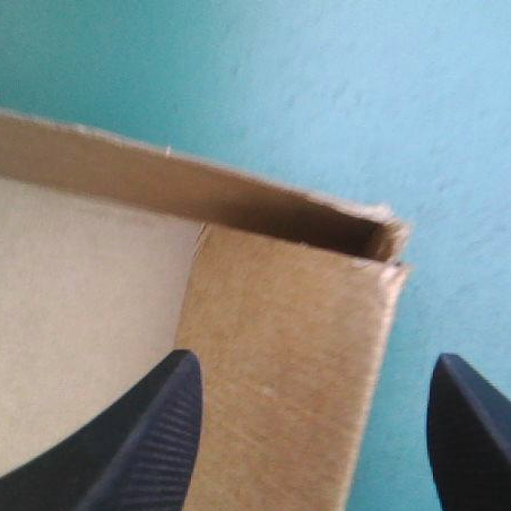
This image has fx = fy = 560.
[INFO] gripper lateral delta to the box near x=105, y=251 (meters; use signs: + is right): -0.10
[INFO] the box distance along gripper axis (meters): 0.15
